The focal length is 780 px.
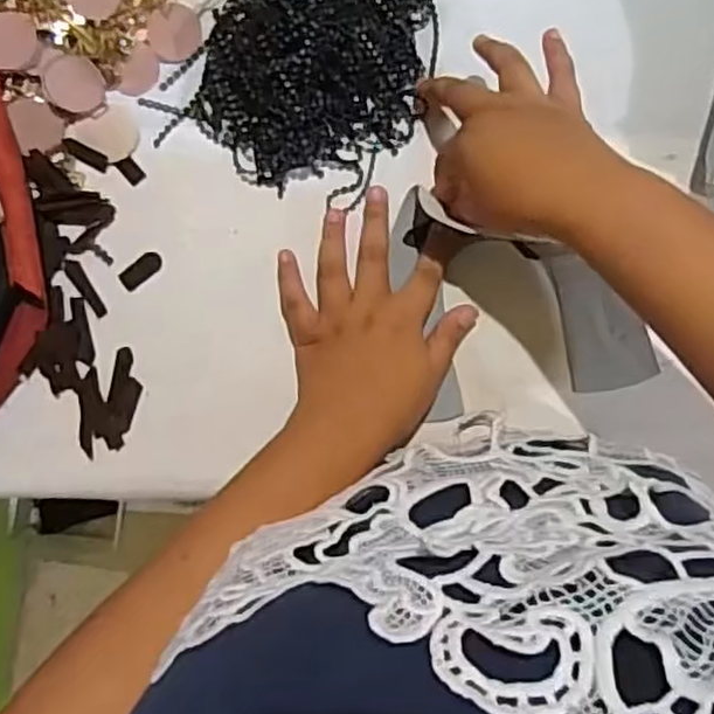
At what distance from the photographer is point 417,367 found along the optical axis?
0.440m

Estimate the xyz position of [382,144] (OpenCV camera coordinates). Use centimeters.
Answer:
(1.6, -13.5, 47.6)

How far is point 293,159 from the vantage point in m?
0.466

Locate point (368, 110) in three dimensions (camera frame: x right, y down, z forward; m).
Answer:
(0.007, -0.155, 0.472)

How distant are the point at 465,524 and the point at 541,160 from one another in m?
0.194

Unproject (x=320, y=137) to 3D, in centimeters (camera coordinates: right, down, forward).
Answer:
(-2.3, -13.7, 46.9)

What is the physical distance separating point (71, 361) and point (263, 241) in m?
0.136

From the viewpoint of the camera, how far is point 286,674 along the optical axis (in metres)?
0.190

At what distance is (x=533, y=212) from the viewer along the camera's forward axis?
14.68 inches

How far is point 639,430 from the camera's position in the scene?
0.463 m

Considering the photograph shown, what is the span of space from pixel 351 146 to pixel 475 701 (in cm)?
36.2

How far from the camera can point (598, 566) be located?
20.4 cm

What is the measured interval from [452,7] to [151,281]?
25.7 centimetres

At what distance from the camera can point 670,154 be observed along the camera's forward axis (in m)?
0.475

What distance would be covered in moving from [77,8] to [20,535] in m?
0.968

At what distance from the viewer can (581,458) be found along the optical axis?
31.1 cm

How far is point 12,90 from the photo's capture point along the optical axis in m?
0.463

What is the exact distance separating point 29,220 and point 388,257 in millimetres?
210
